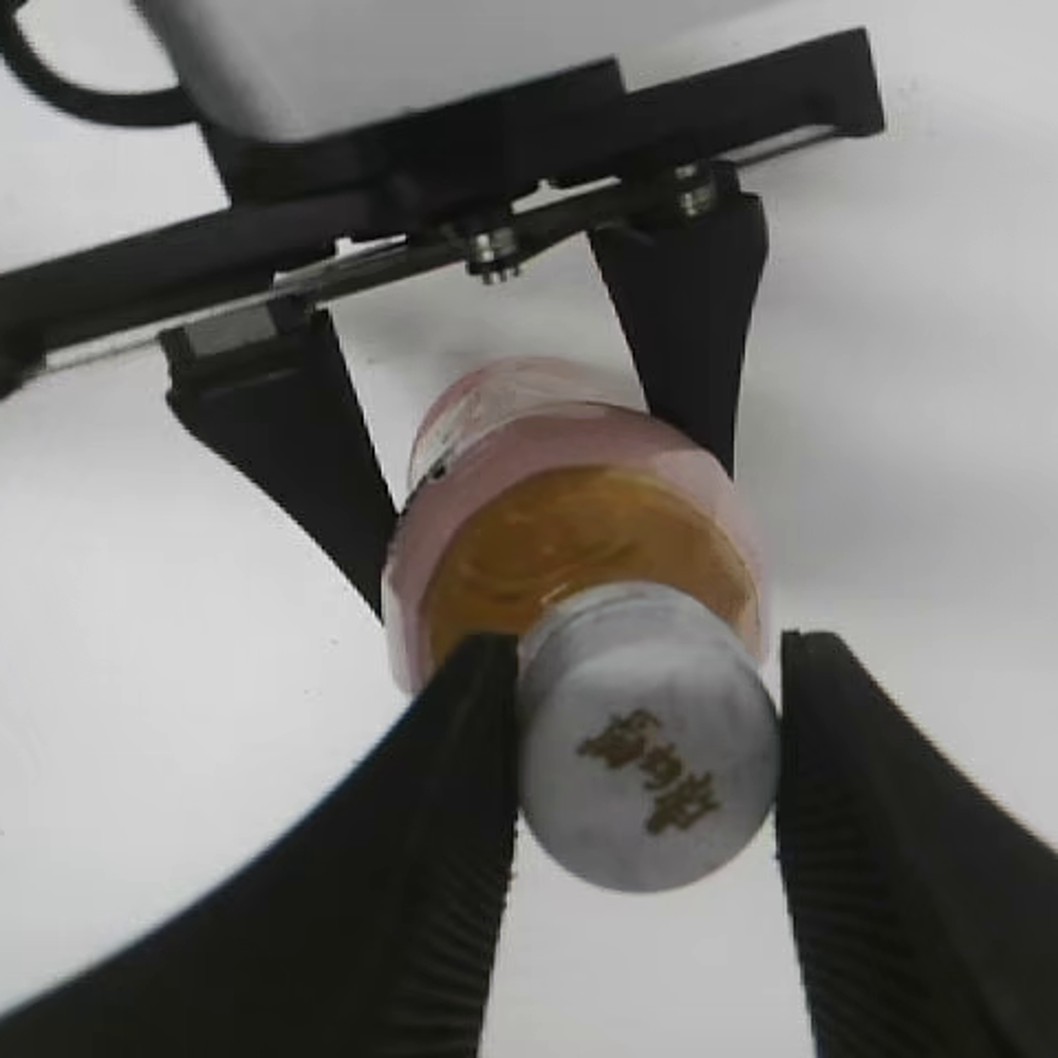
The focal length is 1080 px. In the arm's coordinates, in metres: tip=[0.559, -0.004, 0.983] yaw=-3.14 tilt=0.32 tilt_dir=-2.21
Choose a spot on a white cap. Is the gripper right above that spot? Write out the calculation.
White cap: pixel (649, 761)
Going straight down, the gripper lands at: (651, 715)
Error right in the image ≈ -0.002 m
Error up in the image ≈ 0.000 m
Image right, in the arm's axes = (cos(yaw), sin(yaw)) = (cos(-3.14), sin(-3.14)) = (-1.000, -0.002)
Image up, in the arm's axes = (-sin(yaw), cos(yaw)) = (0.002, -1.000)
Move = error right × image right + error up × image up = -0.002 × (-1.000, -0.002) + 0.000 × (0.002, -1.000) = (0.002, 0.000) m
Target = tip + move = (0.559, -0.004) + (0.002, 0.000) = (0.561, -0.004) m
Length of the move = √(0.002² + 0.000²) = 0.002 m
Lined up (within 0.02 m)? 0.002 < 0.02, so yes
